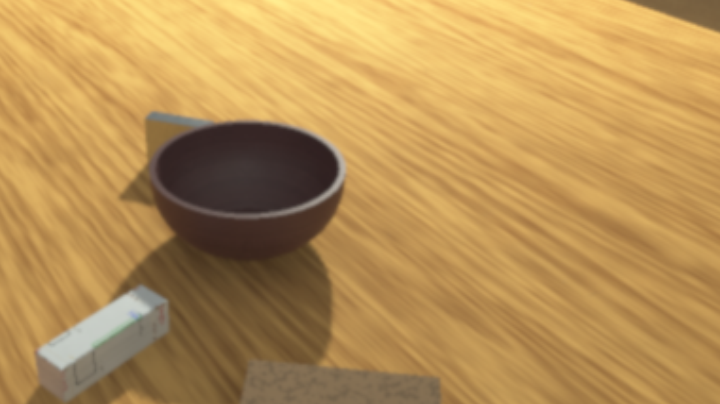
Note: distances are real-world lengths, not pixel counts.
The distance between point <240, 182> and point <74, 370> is 25.1 centimetres.
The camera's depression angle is 32 deg.
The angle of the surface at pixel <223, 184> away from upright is 45 deg.
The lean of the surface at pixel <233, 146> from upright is 12 deg.
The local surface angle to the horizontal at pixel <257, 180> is 46 deg.
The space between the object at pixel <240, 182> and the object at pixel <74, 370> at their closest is 5.2 centimetres.
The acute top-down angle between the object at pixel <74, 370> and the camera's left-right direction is 55 deg.
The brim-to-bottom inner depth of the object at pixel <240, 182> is 6.3 centimetres.
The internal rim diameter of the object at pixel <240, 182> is 14.3 centimetres.
